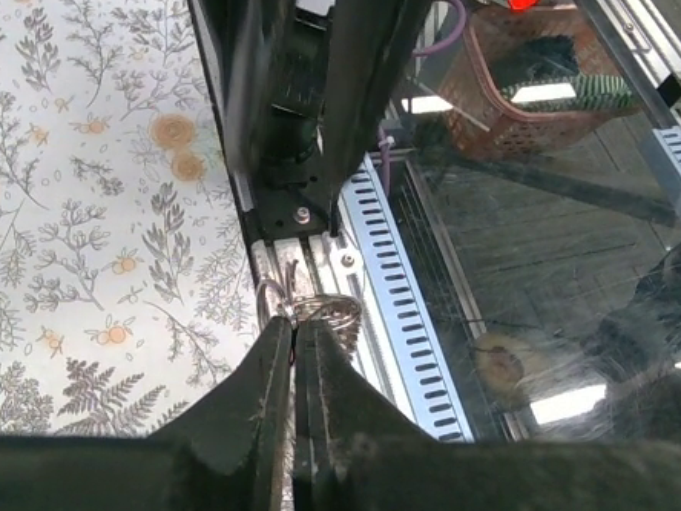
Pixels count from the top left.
farther of pixel (259, 57) and pixel (631, 62)	Pixel (631, 62)
pixel (620, 436) vs pixel (431, 507) closest	Pixel (431, 507)
depth to pixel (65, 0)	57.1 centimetres
